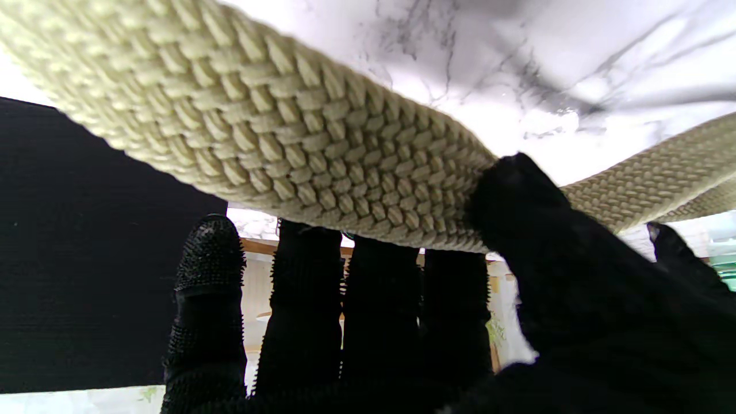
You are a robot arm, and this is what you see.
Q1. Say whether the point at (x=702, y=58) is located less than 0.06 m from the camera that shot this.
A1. No

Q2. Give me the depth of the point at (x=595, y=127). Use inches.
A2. Roughly 7.4 in.

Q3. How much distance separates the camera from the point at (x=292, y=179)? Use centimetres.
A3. Estimated at 6.9 cm.

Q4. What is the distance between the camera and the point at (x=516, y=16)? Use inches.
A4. Estimated at 4.6 in.

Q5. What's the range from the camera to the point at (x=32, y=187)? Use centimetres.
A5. I'd estimate 15.8 cm.

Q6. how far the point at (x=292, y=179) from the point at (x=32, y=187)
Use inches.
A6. 7.0 in

